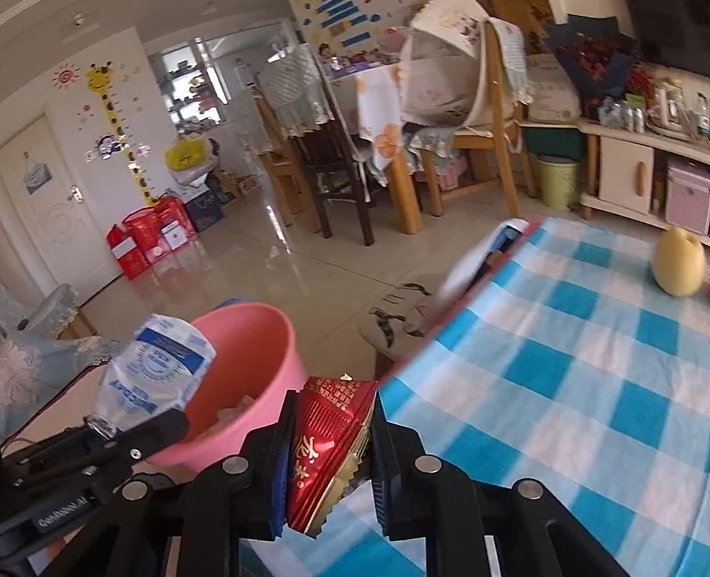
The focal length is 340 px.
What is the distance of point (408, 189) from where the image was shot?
1.47 metres

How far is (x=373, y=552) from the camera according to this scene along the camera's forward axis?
7.08 inches

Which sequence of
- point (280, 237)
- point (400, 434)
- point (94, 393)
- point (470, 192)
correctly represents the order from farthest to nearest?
point (280, 237) > point (470, 192) > point (94, 393) > point (400, 434)

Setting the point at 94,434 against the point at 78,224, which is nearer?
the point at 94,434

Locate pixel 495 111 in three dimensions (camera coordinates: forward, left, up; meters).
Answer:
(1.135, -0.566, 0.720)

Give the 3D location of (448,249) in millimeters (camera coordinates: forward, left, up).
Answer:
(1371, -390, 165)

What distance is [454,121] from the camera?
1331mm

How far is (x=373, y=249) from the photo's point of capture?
5.047 feet

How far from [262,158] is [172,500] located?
2.14 m

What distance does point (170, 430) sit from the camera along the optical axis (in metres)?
0.15

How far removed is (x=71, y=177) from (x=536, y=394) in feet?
11.74

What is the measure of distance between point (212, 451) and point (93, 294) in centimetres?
336.7

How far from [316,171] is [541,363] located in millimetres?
1499

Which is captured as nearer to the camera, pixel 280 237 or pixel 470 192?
pixel 470 192

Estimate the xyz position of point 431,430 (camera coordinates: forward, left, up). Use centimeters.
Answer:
(25.5, -6.5, -11.6)

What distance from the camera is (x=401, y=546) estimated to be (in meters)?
0.18

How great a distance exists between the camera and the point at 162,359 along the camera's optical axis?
0.17 metres

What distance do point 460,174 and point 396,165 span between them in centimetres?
68.2

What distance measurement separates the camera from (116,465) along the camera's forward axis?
111 mm

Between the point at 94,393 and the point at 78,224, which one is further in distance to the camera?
the point at 78,224

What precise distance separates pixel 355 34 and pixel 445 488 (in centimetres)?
264.6

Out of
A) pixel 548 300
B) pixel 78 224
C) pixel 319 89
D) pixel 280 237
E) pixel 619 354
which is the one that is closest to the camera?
pixel 619 354

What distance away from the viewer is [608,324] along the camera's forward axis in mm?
281
